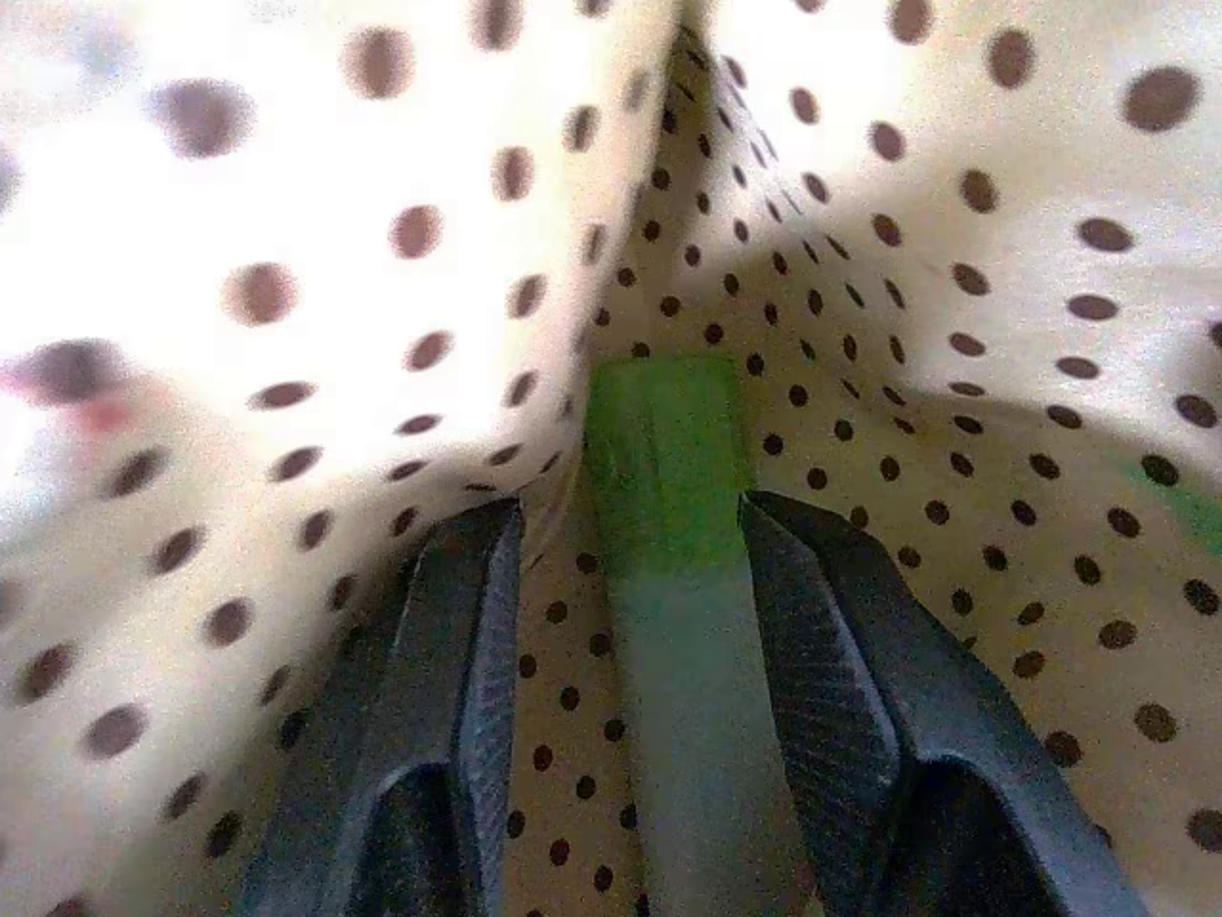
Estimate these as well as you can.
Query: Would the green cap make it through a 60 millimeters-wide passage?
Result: Yes.
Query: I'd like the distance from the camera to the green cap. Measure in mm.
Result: 119 millimeters.
